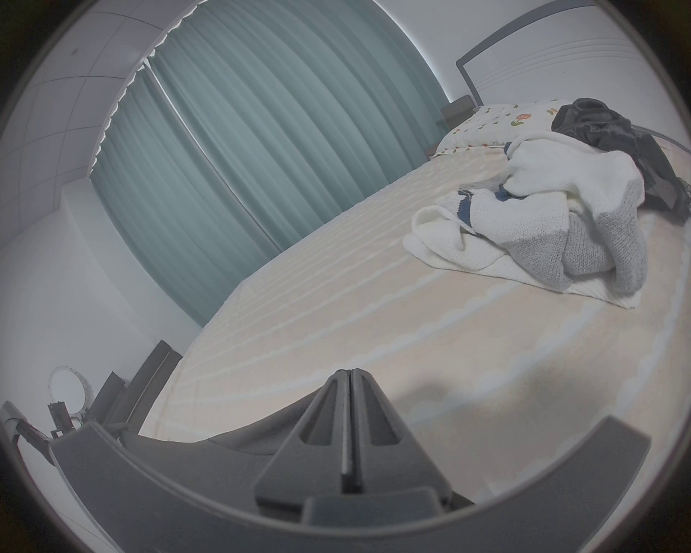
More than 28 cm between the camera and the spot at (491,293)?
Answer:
Nope.
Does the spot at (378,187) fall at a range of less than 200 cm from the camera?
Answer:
Yep.
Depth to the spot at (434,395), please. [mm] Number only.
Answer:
130
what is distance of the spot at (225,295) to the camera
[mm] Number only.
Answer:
1760
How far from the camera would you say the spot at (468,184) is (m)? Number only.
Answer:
0.366
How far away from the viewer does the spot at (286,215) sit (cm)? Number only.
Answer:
135.8
